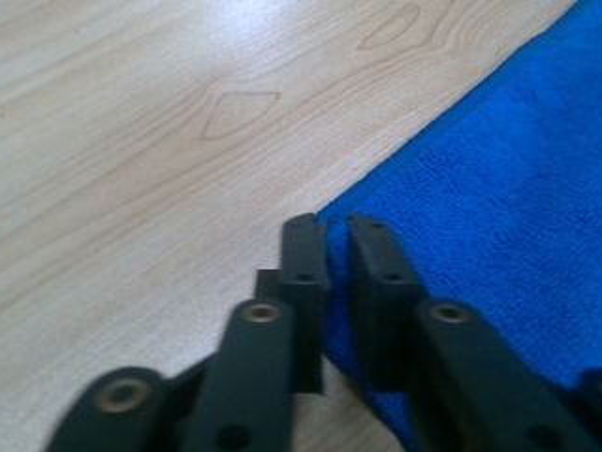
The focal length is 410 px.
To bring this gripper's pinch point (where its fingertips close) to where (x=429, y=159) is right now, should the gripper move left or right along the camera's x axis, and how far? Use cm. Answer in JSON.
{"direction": "right", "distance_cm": 2.9}

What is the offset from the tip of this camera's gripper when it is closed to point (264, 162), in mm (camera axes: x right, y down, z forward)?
(-18, -27, 14)

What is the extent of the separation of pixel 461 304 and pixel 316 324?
26 millimetres

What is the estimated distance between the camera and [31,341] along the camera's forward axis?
0.328 ft

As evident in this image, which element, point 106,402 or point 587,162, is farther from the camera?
point 587,162

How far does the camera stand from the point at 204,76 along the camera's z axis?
141 millimetres

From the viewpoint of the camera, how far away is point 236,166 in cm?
12.6

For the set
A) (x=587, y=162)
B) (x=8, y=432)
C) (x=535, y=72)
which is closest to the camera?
(x=8, y=432)

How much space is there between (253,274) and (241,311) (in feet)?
0.14

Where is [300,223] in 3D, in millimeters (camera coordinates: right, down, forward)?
(0, -1, 96)

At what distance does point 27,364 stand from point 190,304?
0.136 ft

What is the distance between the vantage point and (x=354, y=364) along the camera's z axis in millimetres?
91

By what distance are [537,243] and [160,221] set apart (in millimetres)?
100

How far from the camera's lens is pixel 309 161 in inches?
5.08

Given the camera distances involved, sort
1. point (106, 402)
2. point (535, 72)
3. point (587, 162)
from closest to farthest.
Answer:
point (106, 402), point (587, 162), point (535, 72)

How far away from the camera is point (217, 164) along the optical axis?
4.96 inches

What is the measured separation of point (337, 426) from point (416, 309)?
0.145 feet

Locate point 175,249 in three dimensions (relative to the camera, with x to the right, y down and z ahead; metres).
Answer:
(-0.035, 0.007, 0.113)

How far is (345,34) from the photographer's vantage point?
0.507 ft

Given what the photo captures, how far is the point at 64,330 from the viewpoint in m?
0.10

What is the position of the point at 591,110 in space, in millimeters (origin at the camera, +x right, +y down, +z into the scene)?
(90, -36, 128)

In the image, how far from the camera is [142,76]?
0.456 ft

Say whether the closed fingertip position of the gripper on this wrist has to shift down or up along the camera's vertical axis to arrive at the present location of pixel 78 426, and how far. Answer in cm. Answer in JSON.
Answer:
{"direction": "down", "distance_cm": 1.8}

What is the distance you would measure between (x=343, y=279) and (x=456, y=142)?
0.06 meters

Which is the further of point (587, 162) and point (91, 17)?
point (91, 17)

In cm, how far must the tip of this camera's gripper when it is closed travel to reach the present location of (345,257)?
1.8

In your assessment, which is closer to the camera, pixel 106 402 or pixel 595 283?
pixel 106 402
